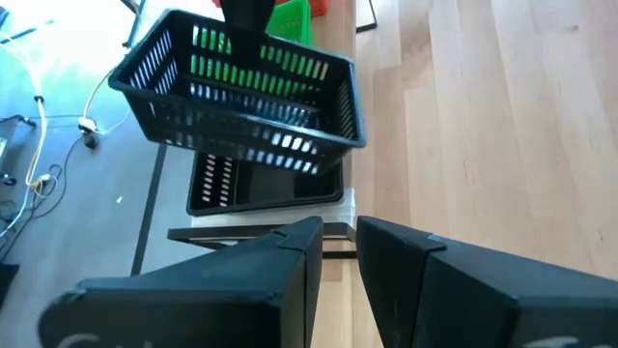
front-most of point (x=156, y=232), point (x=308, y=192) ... point (x=308, y=192)
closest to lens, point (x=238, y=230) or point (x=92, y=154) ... point (x=238, y=230)
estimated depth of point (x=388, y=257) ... 7.7 centimetres
